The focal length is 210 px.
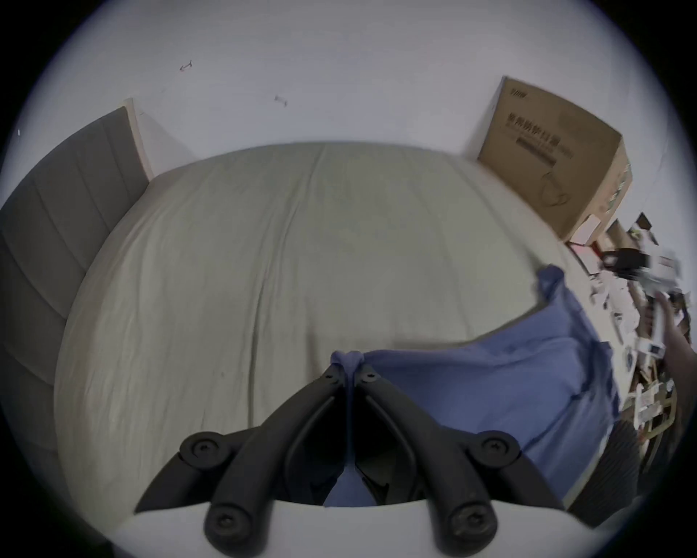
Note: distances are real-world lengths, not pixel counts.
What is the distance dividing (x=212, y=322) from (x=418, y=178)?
1.863 ft

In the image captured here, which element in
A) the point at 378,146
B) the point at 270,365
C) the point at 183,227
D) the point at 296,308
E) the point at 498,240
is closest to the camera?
the point at 270,365

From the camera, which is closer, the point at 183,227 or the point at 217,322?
the point at 217,322

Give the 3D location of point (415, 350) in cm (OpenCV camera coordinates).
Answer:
(7.6, 8.1, 21.9)

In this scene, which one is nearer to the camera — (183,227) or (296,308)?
(296,308)

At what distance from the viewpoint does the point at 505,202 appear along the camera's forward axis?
52.4 cm

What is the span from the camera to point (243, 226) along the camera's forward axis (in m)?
0.329

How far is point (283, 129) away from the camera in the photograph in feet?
1.985

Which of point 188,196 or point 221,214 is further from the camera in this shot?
point 188,196

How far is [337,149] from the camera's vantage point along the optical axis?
600mm

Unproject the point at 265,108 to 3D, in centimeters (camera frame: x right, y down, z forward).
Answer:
(-29.0, -60.3, 52.0)

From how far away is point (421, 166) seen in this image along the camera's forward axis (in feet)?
1.891

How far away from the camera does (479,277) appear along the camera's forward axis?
29.9cm

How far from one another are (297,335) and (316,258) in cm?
11.8

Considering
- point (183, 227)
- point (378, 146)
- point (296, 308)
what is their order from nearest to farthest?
1. point (296, 308)
2. point (183, 227)
3. point (378, 146)

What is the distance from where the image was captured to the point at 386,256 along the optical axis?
0.306 m

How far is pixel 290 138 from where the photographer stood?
639 millimetres

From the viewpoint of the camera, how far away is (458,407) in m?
0.182

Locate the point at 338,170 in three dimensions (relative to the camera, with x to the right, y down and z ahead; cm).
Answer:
(-2.7, -28.3, 48.6)

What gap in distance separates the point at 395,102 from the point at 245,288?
827 millimetres

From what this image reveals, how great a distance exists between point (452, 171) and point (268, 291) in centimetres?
69.9

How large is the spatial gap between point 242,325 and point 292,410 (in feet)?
0.623

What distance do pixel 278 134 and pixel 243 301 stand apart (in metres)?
0.689
